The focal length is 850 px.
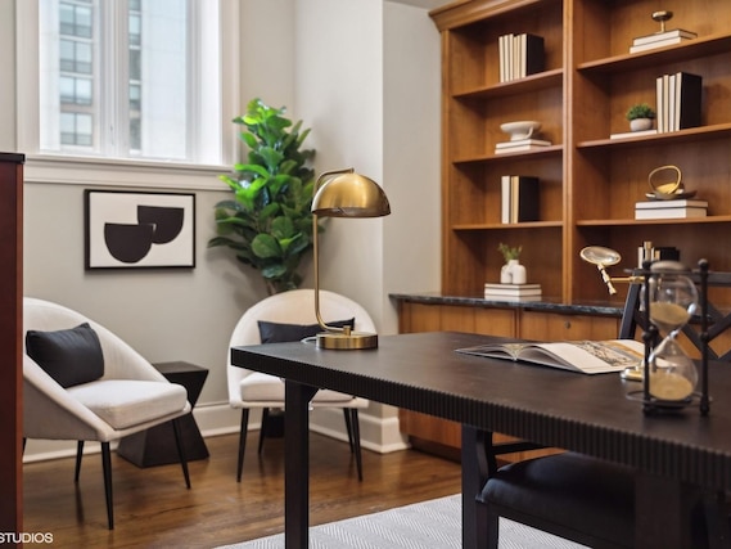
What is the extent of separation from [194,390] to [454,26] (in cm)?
225

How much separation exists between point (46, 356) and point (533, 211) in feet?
7.64

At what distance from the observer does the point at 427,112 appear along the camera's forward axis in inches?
174

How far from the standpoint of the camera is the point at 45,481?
12.1 ft

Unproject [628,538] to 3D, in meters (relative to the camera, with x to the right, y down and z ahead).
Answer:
(0.48, 0.48, 1.57)

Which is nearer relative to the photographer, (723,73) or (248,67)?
(723,73)

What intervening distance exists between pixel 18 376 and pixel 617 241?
109 inches

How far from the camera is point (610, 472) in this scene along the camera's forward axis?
1.83 m

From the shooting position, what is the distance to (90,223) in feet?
13.7

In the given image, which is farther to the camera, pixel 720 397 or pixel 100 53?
pixel 100 53

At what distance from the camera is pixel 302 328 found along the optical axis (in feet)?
13.1

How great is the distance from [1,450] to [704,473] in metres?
1.66

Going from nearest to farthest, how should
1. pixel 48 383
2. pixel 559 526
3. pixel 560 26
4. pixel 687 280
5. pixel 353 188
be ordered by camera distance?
pixel 687 280 < pixel 559 526 < pixel 353 188 < pixel 48 383 < pixel 560 26

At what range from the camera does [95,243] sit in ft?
13.8

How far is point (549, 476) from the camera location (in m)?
1.84

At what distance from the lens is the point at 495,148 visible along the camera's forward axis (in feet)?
14.7

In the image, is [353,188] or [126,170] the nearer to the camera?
[353,188]

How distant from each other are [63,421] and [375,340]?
4.81 ft

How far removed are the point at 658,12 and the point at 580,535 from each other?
8.83 ft

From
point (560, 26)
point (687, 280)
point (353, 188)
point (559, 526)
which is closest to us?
point (687, 280)

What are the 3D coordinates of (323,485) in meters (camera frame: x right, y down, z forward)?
(-0.18, 0.90, 3.63)

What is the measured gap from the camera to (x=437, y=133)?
176 inches

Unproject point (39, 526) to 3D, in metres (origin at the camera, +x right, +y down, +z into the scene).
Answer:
(-1.19, 0.92, 3.09)
